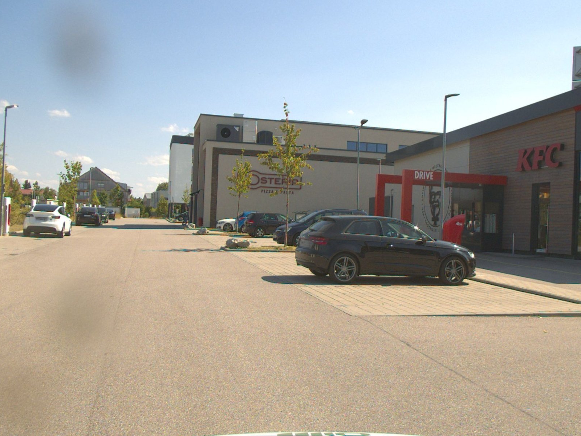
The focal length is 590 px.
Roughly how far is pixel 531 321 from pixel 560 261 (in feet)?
47.5

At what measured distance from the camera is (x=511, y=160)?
1070 inches

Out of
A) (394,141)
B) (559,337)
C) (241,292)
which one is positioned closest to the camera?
(559,337)

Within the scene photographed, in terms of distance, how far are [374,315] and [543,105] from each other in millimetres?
19586

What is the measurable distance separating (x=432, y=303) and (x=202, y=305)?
13.0 ft

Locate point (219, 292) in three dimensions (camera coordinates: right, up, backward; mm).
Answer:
(-1309, -1314, -10852)

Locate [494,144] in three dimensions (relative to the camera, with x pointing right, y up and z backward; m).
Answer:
(9.73, 3.33, -27.89)

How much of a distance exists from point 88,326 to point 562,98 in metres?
21.6

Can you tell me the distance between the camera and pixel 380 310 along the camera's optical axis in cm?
905

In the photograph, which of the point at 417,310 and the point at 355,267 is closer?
the point at 417,310

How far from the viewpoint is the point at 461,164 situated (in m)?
31.7

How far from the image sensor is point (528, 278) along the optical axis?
15.2m

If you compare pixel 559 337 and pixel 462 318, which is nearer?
pixel 559 337

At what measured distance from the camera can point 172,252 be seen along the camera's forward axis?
2144 cm

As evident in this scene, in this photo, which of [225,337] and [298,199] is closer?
[225,337]

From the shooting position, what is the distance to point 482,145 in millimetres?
28820

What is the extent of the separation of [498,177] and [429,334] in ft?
71.5

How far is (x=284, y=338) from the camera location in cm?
704

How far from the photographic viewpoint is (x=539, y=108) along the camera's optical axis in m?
24.9

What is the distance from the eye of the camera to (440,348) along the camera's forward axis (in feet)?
21.8

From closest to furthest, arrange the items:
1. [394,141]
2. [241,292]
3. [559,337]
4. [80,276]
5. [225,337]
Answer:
[225,337] → [559,337] → [241,292] → [80,276] → [394,141]

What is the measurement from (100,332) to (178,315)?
1.44m

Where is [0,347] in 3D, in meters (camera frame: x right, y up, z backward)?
(-3.26, -1.38, -6.61)
